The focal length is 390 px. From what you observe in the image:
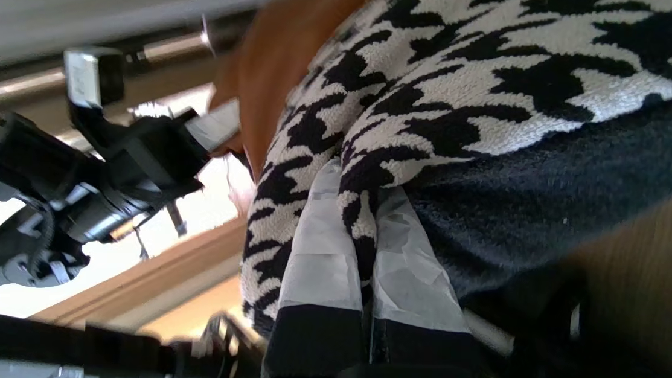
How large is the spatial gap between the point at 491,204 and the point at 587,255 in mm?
496

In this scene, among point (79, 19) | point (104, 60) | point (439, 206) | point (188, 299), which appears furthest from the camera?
point (188, 299)

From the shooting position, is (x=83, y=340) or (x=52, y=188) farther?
(x=83, y=340)

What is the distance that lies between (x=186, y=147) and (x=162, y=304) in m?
1.292

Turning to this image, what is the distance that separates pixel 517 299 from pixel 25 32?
2.360ft

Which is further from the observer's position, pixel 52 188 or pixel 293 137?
pixel 52 188

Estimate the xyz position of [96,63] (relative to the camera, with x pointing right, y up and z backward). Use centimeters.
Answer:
(-19.8, 10.3, -31.2)

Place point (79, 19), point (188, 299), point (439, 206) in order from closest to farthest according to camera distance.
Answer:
point (439, 206), point (79, 19), point (188, 299)

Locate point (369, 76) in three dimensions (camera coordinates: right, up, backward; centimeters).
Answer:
(1.2, 4.2, -14.7)

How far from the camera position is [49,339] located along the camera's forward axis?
0.481 meters

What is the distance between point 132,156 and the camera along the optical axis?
0.338 metres

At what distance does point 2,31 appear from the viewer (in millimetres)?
430

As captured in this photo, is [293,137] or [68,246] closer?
[293,137]

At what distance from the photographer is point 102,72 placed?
318 millimetres

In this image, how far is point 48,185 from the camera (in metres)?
0.344

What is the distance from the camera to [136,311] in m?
1.389

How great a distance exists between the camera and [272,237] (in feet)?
0.486

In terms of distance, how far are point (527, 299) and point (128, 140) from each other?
1.718 ft

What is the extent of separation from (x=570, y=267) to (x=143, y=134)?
564 mm

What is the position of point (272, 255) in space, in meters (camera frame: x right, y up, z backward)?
(-0.024, -0.025, -0.147)

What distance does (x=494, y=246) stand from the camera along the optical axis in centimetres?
13.8

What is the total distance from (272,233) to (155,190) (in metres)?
0.242

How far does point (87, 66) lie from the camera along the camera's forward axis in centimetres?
31.1
